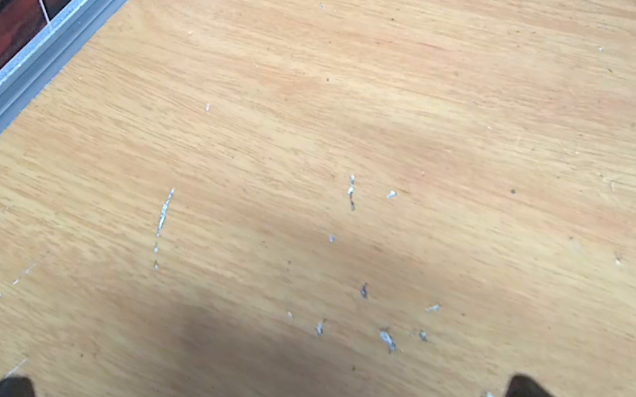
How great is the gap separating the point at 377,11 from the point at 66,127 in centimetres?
19.7

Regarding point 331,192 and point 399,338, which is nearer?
point 399,338

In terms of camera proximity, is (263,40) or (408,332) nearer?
(408,332)

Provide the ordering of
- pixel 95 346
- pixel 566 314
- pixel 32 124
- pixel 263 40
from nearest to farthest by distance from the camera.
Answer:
pixel 95 346, pixel 566 314, pixel 32 124, pixel 263 40

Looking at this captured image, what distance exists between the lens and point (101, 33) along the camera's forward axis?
266 millimetres

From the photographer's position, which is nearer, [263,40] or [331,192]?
[331,192]

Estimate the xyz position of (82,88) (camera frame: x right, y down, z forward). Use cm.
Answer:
(-13.0, -5.7, 24.3)

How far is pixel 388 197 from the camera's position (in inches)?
8.86

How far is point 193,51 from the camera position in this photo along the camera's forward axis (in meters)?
0.266

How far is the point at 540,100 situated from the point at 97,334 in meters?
0.241

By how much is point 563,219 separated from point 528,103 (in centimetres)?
6.7

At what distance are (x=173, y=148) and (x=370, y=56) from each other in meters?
0.125

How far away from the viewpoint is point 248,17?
287 millimetres

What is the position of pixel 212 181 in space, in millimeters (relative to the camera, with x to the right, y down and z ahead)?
(-50, -8, 220)

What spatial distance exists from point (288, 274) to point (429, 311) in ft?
0.183

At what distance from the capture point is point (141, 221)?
0.675 ft

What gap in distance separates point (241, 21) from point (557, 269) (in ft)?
0.675

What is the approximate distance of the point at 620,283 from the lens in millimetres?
213

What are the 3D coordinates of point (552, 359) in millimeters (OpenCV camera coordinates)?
(83, 53, 194)

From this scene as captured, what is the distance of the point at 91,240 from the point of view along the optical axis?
0.198 meters

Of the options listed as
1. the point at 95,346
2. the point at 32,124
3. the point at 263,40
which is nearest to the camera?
the point at 95,346

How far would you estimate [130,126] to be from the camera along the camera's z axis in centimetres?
23.2

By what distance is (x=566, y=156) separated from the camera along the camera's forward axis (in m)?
0.248
